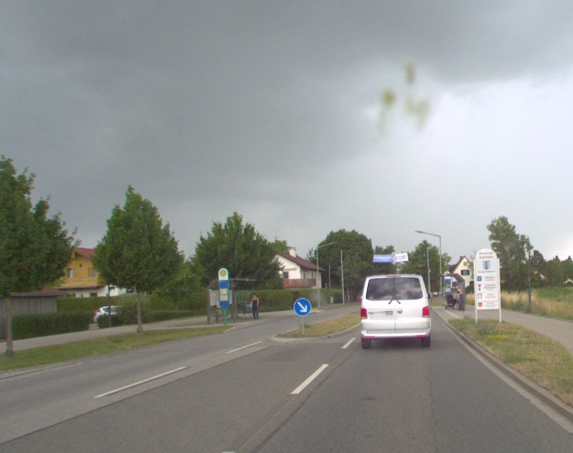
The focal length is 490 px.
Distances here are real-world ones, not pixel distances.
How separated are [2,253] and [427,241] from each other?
215 ft

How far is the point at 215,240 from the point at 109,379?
23.8 meters

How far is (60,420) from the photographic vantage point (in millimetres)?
6730

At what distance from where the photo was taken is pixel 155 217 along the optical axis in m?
25.8

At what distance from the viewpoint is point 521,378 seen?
6879 millimetres

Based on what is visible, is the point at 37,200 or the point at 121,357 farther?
the point at 37,200

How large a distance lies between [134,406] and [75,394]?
1962 mm

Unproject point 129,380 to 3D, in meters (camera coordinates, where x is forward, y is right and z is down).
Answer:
(9.84, -2.82, 2.89)

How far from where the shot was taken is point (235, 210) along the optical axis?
3627 cm

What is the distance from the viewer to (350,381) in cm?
808

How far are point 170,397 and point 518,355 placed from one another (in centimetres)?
632

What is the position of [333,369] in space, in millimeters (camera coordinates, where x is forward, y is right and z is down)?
(9447, 954, 2780)

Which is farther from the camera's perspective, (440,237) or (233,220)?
(440,237)

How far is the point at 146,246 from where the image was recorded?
79.2 ft

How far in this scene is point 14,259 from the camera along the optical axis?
17.1 metres

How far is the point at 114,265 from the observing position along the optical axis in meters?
23.8

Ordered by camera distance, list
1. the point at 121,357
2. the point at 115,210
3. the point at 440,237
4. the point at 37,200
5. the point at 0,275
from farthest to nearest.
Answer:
the point at 440,237 → the point at 115,210 → the point at 37,200 → the point at 0,275 → the point at 121,357

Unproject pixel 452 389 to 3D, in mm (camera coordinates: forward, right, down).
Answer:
(6909, 2525, 2427)

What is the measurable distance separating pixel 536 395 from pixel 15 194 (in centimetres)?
1673

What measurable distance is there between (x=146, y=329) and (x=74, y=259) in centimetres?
1099

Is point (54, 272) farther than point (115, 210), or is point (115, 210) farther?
point (115, 210)

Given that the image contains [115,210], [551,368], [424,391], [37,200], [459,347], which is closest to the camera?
[424,391]

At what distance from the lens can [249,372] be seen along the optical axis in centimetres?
974
